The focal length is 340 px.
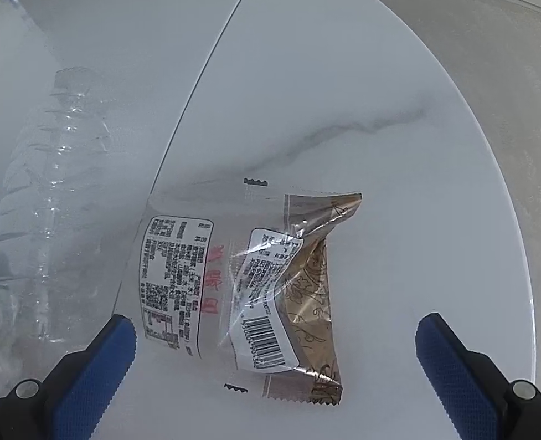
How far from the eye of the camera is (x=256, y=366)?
127 mm

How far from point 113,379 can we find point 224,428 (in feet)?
0.284

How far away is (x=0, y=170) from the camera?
0.242m

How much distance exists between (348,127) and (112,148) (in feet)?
0.524

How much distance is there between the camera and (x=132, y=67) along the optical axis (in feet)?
0.823

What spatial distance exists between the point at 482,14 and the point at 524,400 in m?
1.814

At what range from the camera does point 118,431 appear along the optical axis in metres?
0.151

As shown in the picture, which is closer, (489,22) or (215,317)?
(215,317)

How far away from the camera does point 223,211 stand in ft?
0.441

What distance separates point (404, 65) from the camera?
20.7 centimetres

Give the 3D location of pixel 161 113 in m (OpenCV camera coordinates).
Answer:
(-0.077, -0.075, 0.223)

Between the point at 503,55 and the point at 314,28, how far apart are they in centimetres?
140.4

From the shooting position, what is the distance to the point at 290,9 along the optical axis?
247mm

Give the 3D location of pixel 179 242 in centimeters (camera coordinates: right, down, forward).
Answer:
(-3.4, 0.8, 12.5)

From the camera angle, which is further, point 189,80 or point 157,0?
point 157,0

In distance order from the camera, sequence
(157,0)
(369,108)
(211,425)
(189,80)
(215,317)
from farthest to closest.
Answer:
(157,0) → (189,80) → (369,108) → (211,425) → (215,317)

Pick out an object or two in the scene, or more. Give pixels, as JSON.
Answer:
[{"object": "clear plastic bottle", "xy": [54, 211]}]

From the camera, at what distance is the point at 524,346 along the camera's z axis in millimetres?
134
